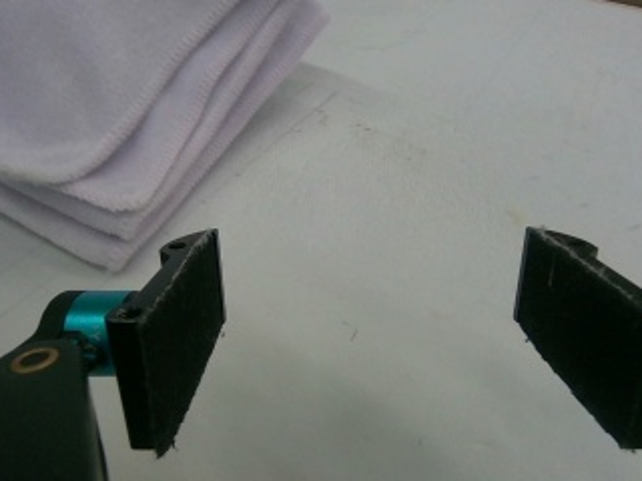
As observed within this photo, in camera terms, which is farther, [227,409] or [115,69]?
[115,69]

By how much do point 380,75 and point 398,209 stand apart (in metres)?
0.127

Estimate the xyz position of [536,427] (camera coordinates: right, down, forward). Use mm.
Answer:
(69, 60, 137)

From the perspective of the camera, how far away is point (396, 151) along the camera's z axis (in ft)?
0.764

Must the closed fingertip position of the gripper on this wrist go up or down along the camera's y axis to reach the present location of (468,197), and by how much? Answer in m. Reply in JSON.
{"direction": "up", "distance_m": 0.027}

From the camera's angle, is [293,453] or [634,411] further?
[293,453]

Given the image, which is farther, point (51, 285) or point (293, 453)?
point (51, 285)

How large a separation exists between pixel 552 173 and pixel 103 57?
0.217 meters

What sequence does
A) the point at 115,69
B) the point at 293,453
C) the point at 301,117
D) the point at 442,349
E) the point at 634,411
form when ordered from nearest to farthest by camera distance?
the point at 634,411 < the point at 293,453 < the point at 442,349 < the point at 115,69 < the point at 301,117

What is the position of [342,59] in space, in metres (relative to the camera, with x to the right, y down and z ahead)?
(0.015, -0.126, 0.301)

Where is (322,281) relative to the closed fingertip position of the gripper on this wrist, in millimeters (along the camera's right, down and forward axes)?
(-9, 10, 63)

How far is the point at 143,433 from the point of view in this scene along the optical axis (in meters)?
0.067

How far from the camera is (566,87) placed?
279 millimetres

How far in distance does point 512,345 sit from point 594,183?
113mm

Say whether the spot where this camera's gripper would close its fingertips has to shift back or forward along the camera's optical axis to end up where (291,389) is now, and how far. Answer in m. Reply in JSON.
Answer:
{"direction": "forward", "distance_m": 0.033}

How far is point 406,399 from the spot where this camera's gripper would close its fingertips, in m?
0.058

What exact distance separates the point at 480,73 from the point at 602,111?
7.8cm

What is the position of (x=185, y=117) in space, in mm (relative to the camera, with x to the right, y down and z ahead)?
(-57, -52, 185)

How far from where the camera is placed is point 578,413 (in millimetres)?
140

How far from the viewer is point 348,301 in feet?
0.554

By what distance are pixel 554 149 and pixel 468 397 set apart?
15.7 centimetres

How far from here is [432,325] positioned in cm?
16.2

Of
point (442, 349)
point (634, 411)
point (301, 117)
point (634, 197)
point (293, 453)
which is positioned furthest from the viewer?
point (301, 117)

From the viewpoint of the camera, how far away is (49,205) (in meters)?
0.184

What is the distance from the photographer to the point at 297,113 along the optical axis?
257mm

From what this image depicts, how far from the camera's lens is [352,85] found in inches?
10.95

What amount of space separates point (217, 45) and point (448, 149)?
0.417 feet
